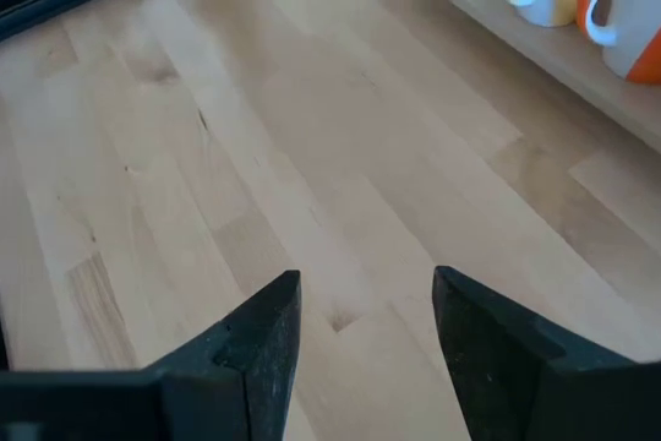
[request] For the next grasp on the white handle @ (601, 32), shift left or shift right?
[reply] My answer: right.
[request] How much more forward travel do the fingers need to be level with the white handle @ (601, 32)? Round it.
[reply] 0.23 meters from the fingertips.
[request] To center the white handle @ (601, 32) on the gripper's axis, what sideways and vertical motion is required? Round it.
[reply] Shift 0.19 meters right and 0.08 meters up.
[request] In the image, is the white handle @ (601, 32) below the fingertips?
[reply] No.
